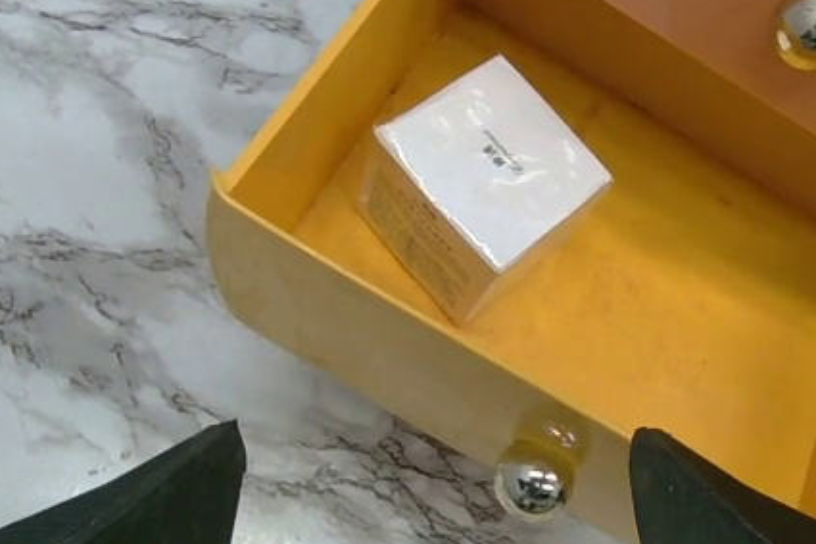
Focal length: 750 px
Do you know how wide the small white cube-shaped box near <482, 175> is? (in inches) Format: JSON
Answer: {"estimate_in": 2.7}
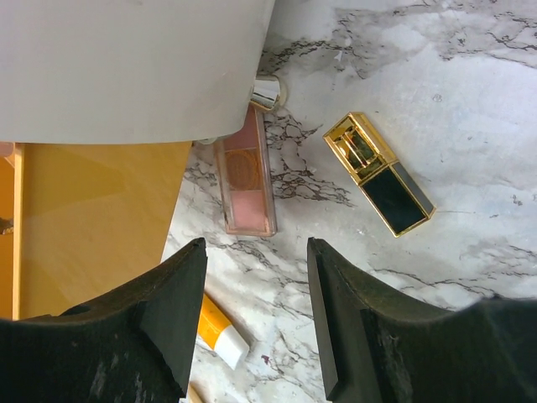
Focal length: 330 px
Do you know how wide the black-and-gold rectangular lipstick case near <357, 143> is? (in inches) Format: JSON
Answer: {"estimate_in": 1.0}
